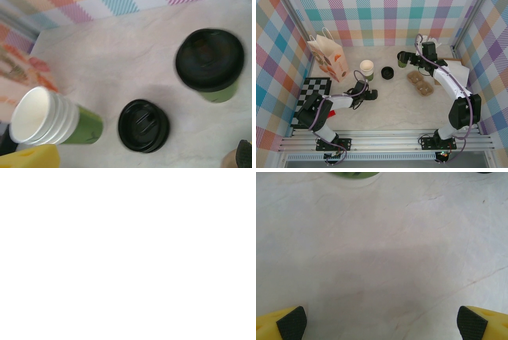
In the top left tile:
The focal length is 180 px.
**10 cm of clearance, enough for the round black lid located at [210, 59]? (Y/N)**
Y

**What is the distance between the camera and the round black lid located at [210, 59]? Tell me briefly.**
21.9 cm, roughly.

